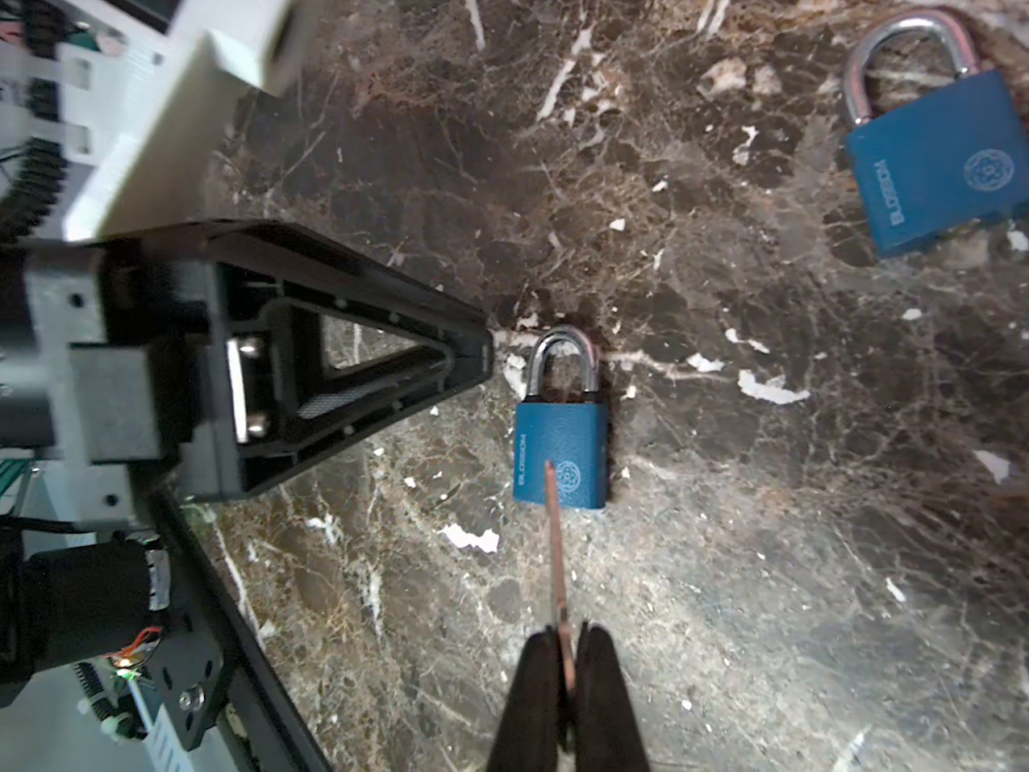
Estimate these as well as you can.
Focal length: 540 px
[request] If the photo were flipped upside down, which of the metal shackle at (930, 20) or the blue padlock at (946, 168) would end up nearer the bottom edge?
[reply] the metal shackle
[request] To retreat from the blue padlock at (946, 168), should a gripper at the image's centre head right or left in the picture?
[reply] left
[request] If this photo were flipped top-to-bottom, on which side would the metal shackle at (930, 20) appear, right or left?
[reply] right
